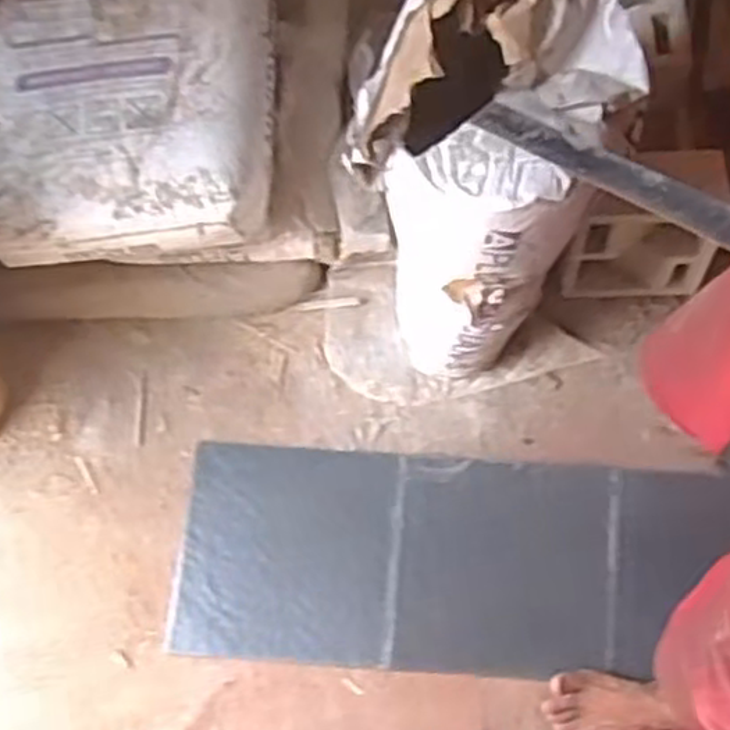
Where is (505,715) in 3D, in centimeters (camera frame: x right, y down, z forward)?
(18.6, 46.5, 118.0)

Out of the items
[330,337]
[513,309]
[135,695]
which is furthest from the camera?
[330,337]

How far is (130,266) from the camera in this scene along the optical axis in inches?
54.68

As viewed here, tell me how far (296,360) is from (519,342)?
1.076ft

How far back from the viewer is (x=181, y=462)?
4.417ft

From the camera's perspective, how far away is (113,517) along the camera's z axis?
132.9 cm

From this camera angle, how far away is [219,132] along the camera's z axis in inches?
47.40

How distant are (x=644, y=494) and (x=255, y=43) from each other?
0.889 m

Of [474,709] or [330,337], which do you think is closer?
[474,709]

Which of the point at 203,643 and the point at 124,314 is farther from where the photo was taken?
the point at 124,314

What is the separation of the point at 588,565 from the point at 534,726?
236 mm

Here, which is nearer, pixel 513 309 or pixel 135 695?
pixel 513 309

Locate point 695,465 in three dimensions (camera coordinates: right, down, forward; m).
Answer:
(0.472, 0.143, 1.277)

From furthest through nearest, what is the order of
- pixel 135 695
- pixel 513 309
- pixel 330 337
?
pixel 330 337
pixel 135 695
pixel 513 309

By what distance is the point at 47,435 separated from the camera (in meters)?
1.380

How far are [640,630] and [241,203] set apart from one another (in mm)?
910

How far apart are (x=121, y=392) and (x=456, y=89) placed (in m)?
0.679

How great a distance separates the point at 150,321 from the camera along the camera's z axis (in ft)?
4.657

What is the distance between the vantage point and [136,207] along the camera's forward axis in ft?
3.979

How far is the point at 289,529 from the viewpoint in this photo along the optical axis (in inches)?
51.18

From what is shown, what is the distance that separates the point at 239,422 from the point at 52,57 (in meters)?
0.530

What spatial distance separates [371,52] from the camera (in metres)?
1.453

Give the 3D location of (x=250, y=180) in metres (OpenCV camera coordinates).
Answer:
(-0.139, -0.228, 1.209)
